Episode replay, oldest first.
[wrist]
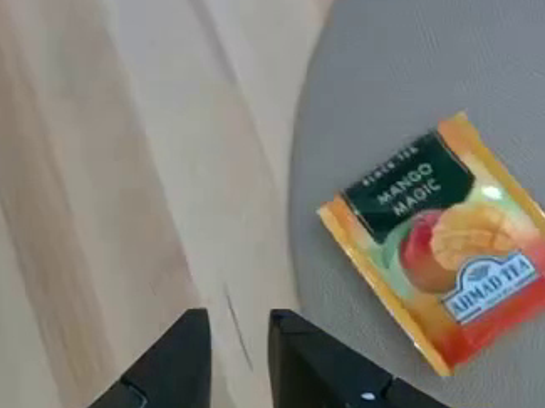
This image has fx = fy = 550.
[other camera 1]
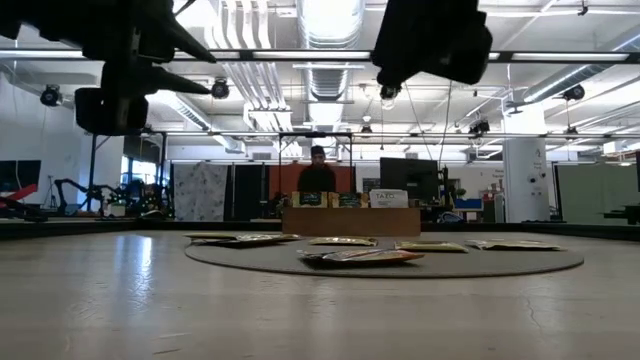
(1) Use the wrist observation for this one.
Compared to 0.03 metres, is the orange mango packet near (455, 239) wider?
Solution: Yes
